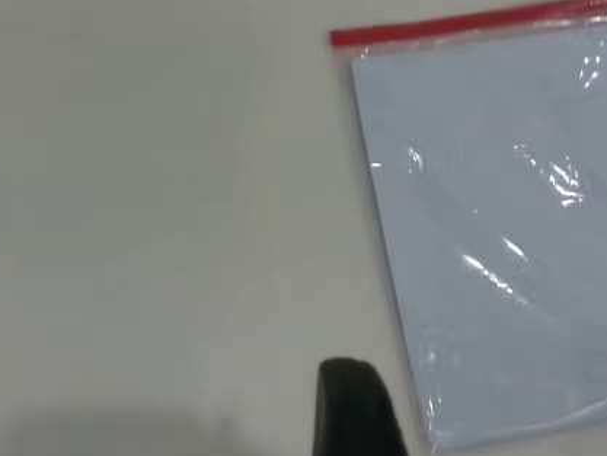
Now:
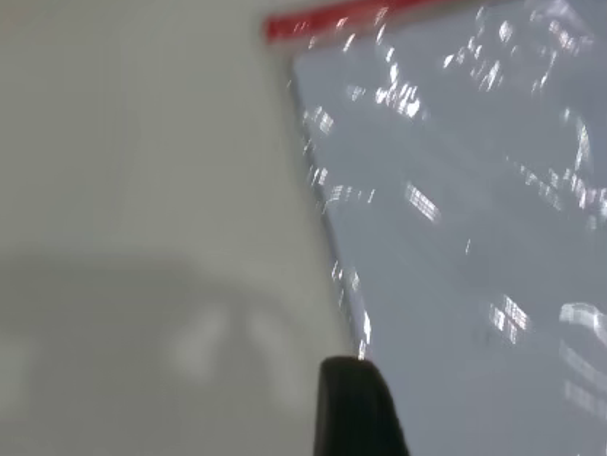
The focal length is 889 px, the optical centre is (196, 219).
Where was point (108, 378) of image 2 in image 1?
[186, 286]
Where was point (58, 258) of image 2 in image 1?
[161, 190]
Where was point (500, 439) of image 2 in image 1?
[498, 385]
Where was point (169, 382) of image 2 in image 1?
[233, 297]
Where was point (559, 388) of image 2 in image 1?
[553, 352]
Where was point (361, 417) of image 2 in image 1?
on the gripper
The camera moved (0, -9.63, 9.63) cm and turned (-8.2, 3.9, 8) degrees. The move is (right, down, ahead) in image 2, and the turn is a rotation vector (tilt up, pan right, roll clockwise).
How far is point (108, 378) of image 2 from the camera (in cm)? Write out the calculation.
Same point in image 1: (186, 286)
Lens distortion: small
Without the rotation = (186, 286) rotated by (8.2, -3.9, -8) degrees = (126, 164)
Disparity in y = 164 - 378 = -214 px
Pixels from centre = 164 - 219 = -55 px
Depth = (focal length · move down - pixels from centre · move ahead) / disparity = (889 · (-9.63) - (-55) · 9.63) / (-214) = (-8561.07 - (-529.65)) / (-214) = -8031.42 / (-214) = 37.5 cm
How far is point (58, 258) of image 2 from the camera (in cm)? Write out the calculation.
Same point in image 1: (161, 190)
Lens distortion: small
Without the rotation = (161, 190) rotated by (8.2, -3.9, -8) degrees = (86, 71)
Disparity in y = 71 - 258 = -187 px
Pixels from centre = 71 - 219 = -148 px
Depth = (focal length · move down - pixels from centre · move ahead) / disparity = (889 · (-9.63) - (-148) · 9.63) / (-187) = (-8561.07 - (-1425.24)) / (-187) = -7135.83 / (-187) = 38.2 cm
